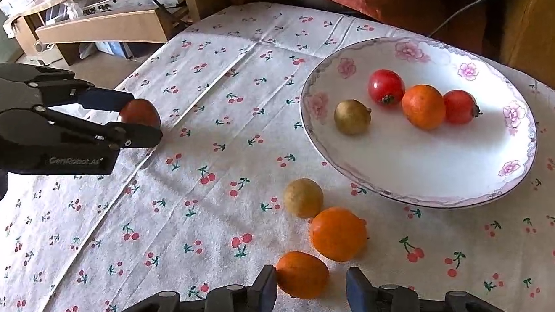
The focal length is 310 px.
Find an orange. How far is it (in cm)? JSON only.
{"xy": [338, 235], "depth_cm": 17.3}
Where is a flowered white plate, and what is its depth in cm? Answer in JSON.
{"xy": [471, 165], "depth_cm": 20.6}
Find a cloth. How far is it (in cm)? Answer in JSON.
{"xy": [188, 216], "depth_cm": 21.2}
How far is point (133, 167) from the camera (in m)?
0.238
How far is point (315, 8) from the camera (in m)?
0.354
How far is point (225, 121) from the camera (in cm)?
25.9
